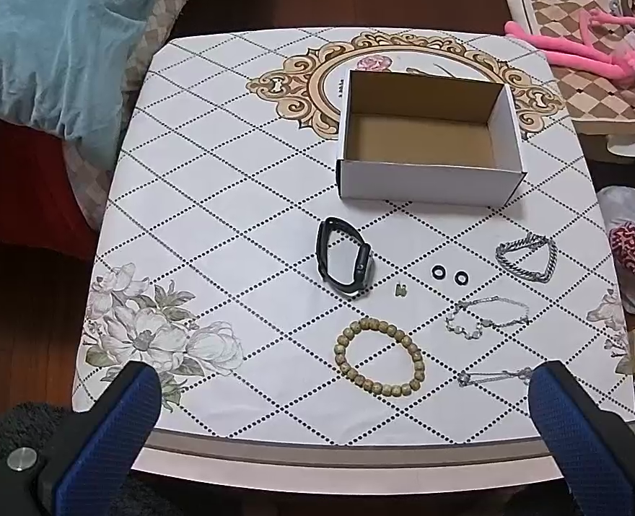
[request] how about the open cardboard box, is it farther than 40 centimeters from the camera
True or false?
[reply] True
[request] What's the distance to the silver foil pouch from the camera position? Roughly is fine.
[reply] No silver foil pouch in this image
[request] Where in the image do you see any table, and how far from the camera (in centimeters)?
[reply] (211, 147), 49 centimeters
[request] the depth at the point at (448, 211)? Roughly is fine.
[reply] 45 centimeters
